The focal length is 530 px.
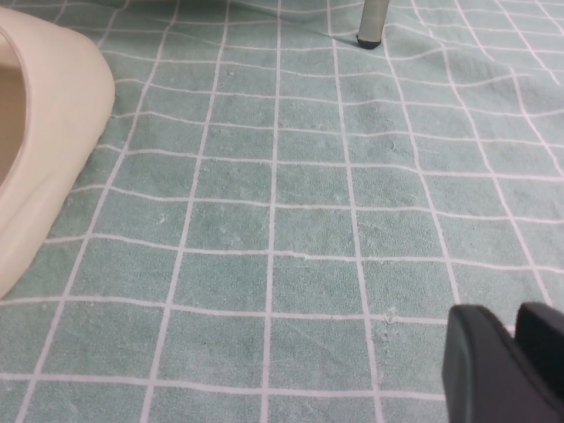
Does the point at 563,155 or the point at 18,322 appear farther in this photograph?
the point at 563,155

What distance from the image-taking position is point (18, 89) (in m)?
0.352

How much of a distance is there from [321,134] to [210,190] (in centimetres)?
9.7

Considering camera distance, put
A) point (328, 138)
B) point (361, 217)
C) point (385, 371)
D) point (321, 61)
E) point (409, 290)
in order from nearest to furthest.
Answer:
point (385, 371)
point (409, 290)
point (361, 217)
point (328, 138)
point (321, 61)

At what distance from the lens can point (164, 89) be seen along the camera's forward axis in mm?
397

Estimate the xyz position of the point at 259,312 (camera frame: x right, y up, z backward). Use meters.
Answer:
(-0.011, -0.048, -0.254)

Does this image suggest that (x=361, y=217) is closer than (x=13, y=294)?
No

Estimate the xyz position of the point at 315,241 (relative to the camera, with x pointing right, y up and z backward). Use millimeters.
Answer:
(19, -16, -293)

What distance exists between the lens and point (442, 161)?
0.357m

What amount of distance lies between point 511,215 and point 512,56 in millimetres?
233

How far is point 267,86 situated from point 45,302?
0.780 ft

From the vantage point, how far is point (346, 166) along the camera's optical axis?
0.346 m

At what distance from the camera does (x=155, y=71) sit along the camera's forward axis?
415 millimetres

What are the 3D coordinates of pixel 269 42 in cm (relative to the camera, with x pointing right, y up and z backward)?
(-1.1, 14.7, -46.9)

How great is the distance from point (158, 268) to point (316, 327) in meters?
0.085

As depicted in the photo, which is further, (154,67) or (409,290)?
(154,67)

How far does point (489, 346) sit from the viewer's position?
0.093 metres

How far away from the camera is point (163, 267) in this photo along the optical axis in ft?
0.888

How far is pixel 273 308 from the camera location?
0.841ft

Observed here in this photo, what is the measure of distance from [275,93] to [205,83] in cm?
5.4

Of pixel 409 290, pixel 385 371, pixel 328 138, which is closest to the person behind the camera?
pixel 385 371

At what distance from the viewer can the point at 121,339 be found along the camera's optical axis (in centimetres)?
23.7

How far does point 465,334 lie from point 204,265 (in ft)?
0.632
